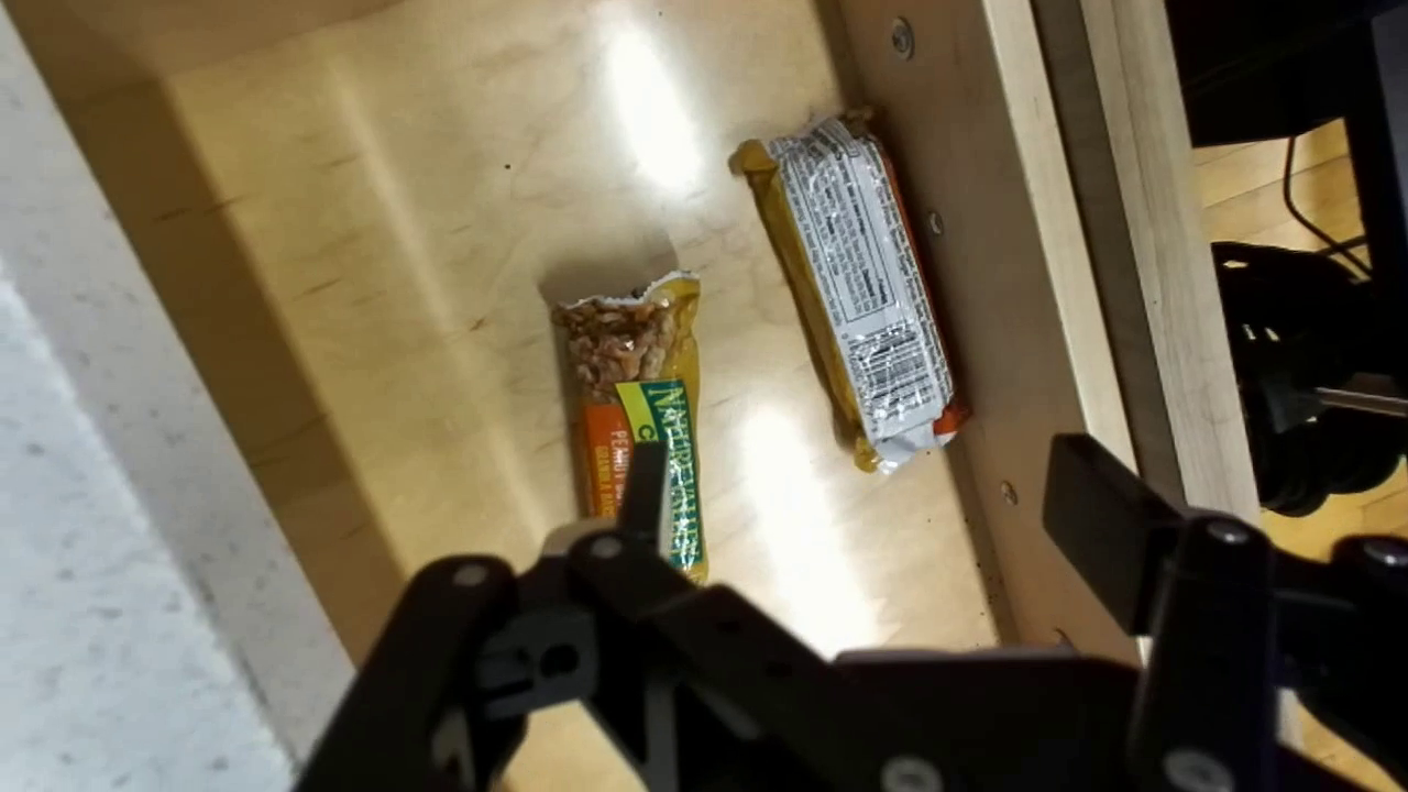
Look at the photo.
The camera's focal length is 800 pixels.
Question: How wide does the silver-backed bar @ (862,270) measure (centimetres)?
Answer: Approximately 4 centimetres.

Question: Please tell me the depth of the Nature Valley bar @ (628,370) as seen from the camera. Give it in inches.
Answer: Somewhere near 10 inches.

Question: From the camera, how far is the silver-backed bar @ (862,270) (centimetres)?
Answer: 27 centimetres.

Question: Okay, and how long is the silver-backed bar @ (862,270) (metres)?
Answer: I'd put the silver-backed bar @ (862,270) at 0.12 metres.

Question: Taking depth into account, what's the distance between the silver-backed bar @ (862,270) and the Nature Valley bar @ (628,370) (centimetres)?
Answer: About 9 centimetres.

